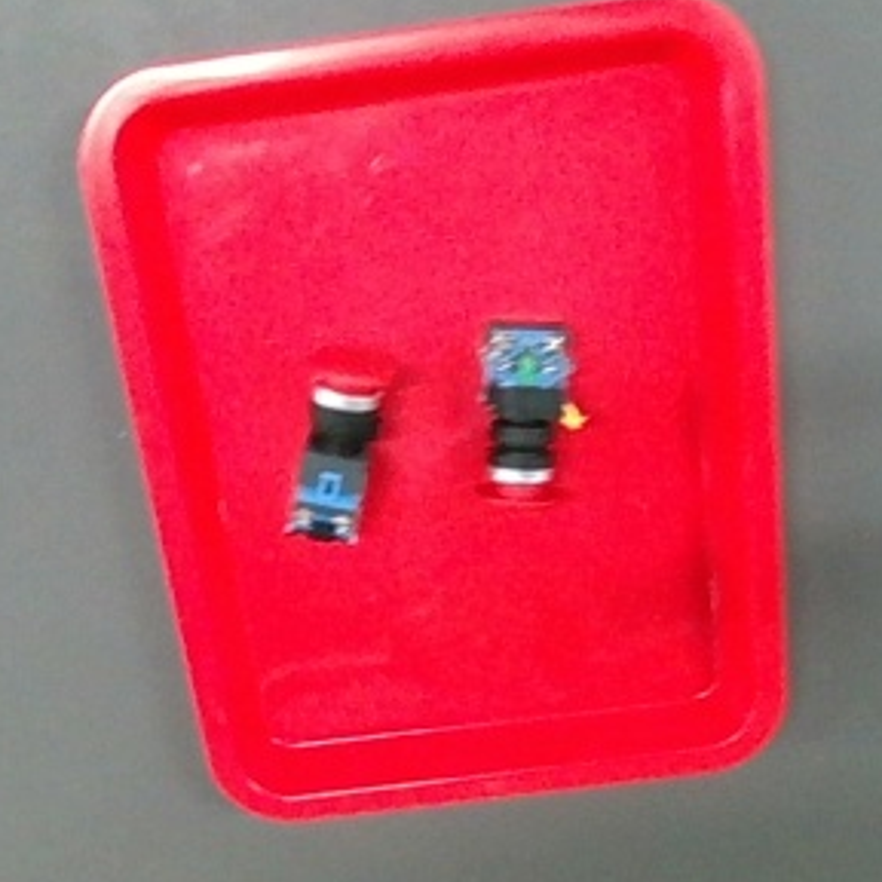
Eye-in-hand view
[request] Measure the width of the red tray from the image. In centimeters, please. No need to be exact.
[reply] Approximately 27 cm
